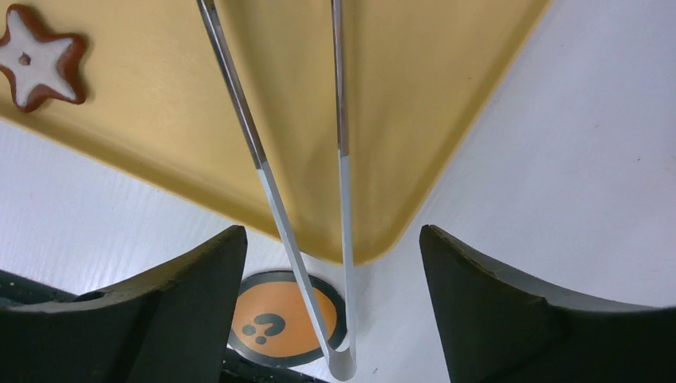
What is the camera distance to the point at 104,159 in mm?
189

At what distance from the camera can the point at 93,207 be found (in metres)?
0.208

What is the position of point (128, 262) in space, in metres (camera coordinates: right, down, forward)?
(-0.135, 0.045, 0.222)

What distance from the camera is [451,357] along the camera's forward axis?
11.2cm

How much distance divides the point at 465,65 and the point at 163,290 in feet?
0.601

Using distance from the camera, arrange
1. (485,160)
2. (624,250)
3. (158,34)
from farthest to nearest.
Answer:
(624,250), (485,160), (158,34)

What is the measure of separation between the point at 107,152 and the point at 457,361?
0.659 ft

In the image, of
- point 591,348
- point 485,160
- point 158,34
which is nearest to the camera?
point 591,348

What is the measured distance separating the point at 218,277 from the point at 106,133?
133 millimetres

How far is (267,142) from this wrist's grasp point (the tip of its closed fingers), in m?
0.077

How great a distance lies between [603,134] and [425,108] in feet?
0.380

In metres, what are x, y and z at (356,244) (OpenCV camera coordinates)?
(0.013, 0.034, 0.224)

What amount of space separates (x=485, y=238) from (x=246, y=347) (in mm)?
185

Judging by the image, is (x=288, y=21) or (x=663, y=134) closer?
(x=288, y=21)

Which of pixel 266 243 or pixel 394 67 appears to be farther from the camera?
pixel 266 243

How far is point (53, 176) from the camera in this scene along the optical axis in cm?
20.0

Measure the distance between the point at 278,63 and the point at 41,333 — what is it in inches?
6.46

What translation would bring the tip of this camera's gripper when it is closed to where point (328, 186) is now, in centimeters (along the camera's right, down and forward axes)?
(-0.3, -2.1, 6.1)

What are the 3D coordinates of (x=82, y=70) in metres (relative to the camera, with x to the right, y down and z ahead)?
(-0.133, -0.064, 0.180)

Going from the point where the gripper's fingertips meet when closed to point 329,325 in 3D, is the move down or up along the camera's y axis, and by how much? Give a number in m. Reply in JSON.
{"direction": "down", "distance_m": 0.078}

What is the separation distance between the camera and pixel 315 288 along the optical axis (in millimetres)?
236

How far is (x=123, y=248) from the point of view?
21.8 centimetres

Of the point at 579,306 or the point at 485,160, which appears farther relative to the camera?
the point at 485,160

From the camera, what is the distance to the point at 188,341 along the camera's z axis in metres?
0.092

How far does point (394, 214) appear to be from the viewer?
0.716 feet

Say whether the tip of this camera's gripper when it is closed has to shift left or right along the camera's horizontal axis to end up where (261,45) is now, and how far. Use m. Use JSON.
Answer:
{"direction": "left", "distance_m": 0.038}

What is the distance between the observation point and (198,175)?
203 mm
